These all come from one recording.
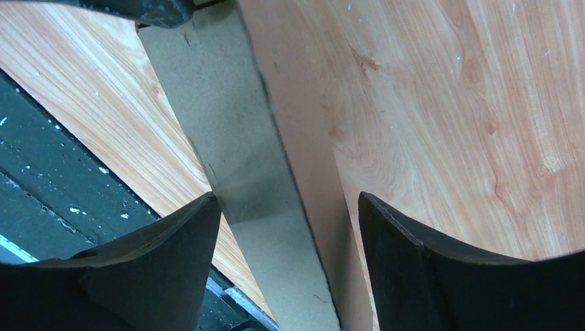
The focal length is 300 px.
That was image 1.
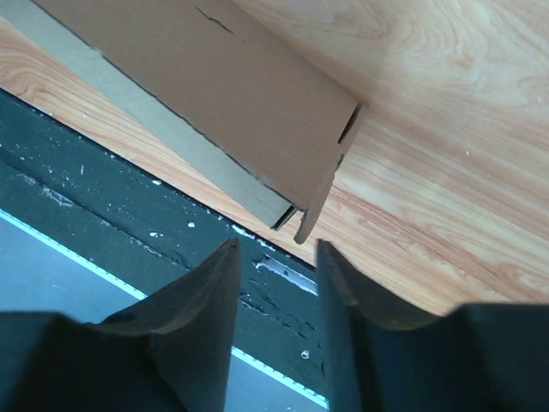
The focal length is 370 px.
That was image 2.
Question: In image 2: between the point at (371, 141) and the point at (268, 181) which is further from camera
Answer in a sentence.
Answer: The point at (371, 141) sits farther back.

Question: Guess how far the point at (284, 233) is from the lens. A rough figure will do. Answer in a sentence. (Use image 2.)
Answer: It's 284 millimeters away.

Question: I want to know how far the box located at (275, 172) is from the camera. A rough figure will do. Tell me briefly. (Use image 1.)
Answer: Depth: 116 millimeters.

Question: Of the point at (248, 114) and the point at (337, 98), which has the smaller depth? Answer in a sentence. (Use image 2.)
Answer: The closer one is the point at (248, 114).

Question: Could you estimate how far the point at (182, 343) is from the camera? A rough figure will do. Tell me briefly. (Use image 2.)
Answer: 65 millimeters from the camera.

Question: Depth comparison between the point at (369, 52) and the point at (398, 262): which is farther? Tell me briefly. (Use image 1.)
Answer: The point at (369, 52), I'd say.

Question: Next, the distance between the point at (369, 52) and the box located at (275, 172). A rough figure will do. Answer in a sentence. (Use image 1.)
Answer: I get 125 millimeters.

